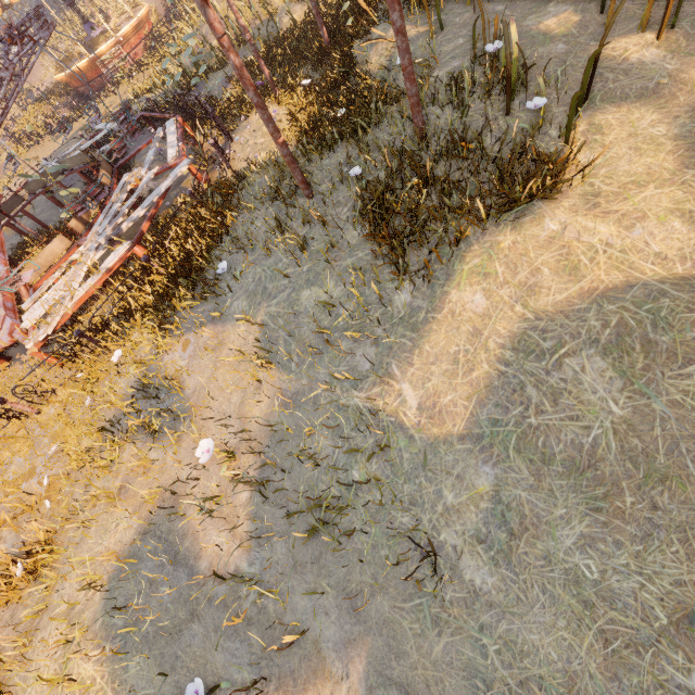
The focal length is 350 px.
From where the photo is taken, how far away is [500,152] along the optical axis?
4973 mm

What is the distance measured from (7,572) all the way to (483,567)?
7.06m

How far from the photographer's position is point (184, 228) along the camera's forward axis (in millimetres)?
7695

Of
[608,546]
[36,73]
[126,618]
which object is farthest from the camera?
[36,73]

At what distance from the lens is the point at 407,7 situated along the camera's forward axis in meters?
7.88

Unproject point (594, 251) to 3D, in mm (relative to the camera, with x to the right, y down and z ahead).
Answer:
(2723, -1059, 3830)

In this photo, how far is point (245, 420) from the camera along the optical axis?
506 cm

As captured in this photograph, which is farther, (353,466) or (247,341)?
(247,341)

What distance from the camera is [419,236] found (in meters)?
4.38

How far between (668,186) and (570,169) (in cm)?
103

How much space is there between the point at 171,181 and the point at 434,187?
7.16 meters

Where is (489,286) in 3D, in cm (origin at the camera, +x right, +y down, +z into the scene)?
(168, -73, 412)

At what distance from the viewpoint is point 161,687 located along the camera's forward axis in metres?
3.85

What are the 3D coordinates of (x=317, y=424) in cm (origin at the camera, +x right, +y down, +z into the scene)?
(-37, 95, 430)

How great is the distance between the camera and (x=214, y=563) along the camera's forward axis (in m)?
4.36

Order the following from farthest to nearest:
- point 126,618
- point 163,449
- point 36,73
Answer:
point 36,73 > point 163,449 > point 126,618

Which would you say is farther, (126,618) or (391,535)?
(126,618)

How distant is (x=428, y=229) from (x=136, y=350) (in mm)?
5910

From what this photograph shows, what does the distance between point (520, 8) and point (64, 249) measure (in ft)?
38.7

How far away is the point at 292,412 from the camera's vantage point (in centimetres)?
450

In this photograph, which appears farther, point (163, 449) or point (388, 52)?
point (388, 52)

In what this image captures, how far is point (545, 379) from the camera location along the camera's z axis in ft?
11.4

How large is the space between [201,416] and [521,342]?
4.64 metres
